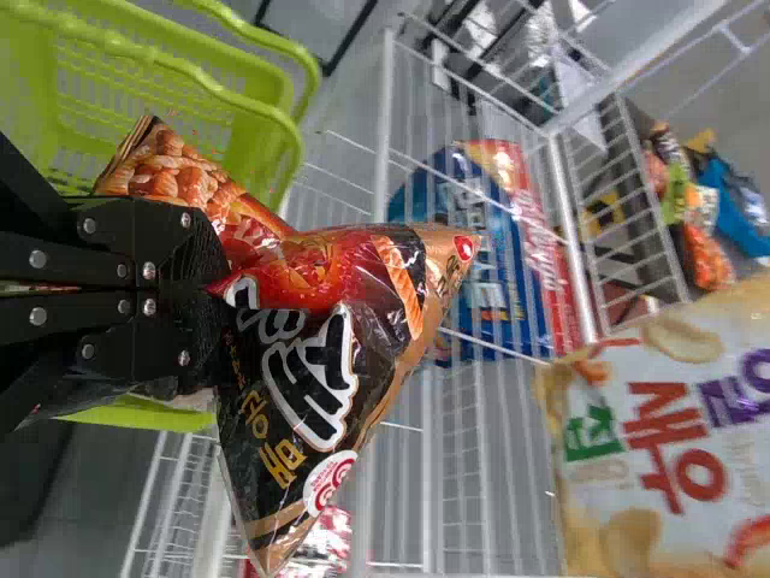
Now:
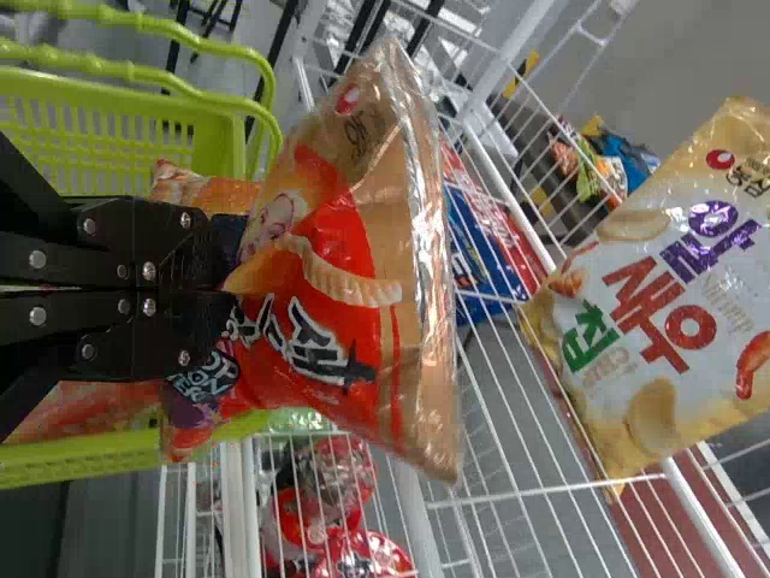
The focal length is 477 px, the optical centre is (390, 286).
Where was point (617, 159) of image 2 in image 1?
[713, 191]
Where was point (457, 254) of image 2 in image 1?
[495, 286]
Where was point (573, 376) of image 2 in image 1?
[564, 464]
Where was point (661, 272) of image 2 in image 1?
[688, 405]
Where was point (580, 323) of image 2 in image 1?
[590, 416]
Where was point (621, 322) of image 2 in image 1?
[631, 437]
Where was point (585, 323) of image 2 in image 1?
[595, 419]
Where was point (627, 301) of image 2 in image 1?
[644, 419]
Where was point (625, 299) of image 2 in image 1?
[643, 415]
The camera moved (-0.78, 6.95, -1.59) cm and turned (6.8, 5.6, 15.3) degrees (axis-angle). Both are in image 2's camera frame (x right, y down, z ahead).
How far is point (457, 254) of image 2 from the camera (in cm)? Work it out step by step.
Same point in image 1: (495, 286)
Lens distortion: small
Without the rotation = (495, 286) rotated by (-6.8, -5.6, -15.3) degrees = (452, 320)
Parallax in y = 320 - 254 = 66 px
Pixels from centre = 320 - 286 = 34 px
Depth = (focal length * move down - pixels from centre * move ahead) / parallax = (477 * 6.95 - 34 * (-1.59)) / 66 = (3315.15 - (-54.06)) / 66 = 3369.21 / 66 = 51.0 cm
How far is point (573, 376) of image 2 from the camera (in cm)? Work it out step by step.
Same point in image 1: (564, 464)
Lens distortion: small
Without the rotation = (564, 464) rotated by (-6.8, -5.6, -15.3) degrees = (568, 475)
Parallax in y = 475 - 376 = 99 px
Pixels from centre = 475 - 286 = 189 px
Depth = (focal length * move down - pixels from centre * move ahead) / parallax = (477 * 6.95 - 189 * (-1.59)) / 99 = (3315.15 - (-300.51)) / 99 = 3615.66 / 99 = 36.5 cm
